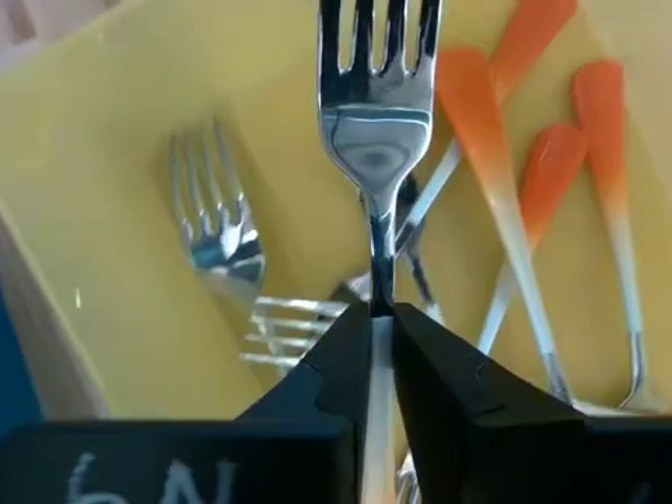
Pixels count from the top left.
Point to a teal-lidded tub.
I don't see any teal-lidded tub in this image.
Locate any orange-handled forks with one point.
(555, 168)
Where in the image do you see a fork, and how far from the camera (in meters)?
(378, 97), 0.100 metres
Say how much deeper the point at (445, 91) sits than the point at (476, 356). Use meters.
0.085 metres
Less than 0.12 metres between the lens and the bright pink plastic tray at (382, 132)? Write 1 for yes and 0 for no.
The camera can't see the bright pink plastic tray from here.
